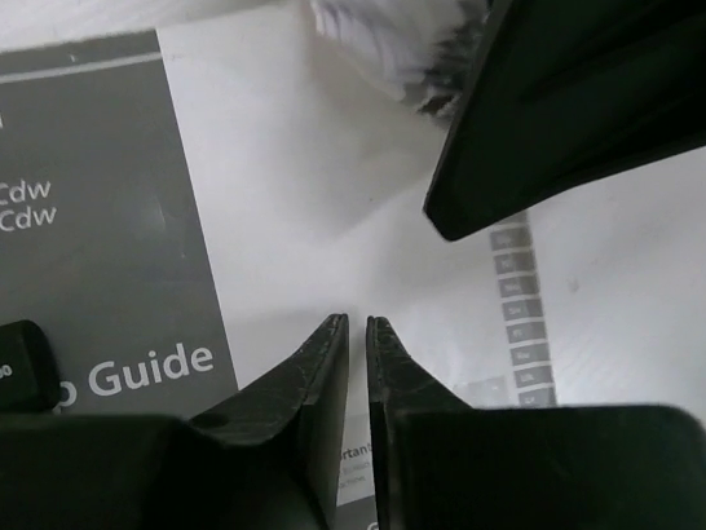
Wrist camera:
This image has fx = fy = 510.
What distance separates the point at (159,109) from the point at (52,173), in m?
It comes to 0.038 metres.
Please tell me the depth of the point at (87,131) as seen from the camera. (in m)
It's about 0.162 metres away.
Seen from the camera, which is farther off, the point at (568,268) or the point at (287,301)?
The point at (568,268) is more distant.
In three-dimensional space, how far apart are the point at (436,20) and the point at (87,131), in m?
Best guess: 0.119 metres.
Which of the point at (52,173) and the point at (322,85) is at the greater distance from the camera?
I'd go with the point at (322,85).
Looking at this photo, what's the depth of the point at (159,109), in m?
0.168 metres.
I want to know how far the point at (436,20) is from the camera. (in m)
The camera is 0.171 metres from the point at (436,20).
